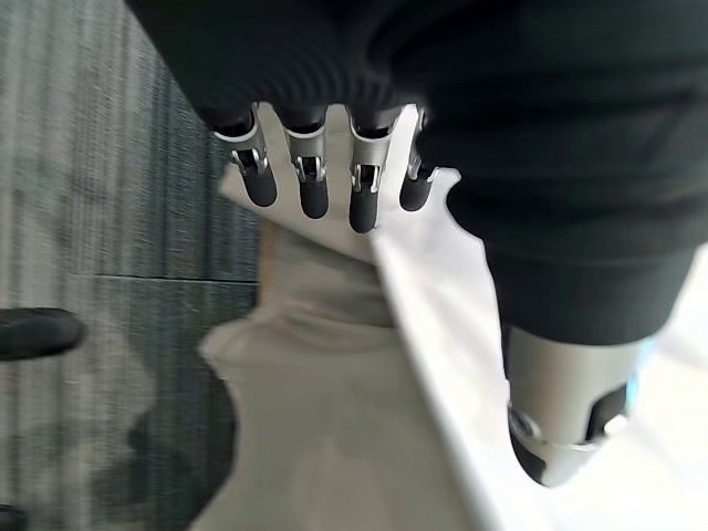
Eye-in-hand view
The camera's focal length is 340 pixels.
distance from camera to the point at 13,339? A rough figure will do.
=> 40 centimeters.
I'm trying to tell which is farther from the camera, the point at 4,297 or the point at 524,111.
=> The point at 4,297.
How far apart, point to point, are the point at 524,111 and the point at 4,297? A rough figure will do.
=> 59 centimeters.
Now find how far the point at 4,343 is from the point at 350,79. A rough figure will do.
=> 54 centimeters.
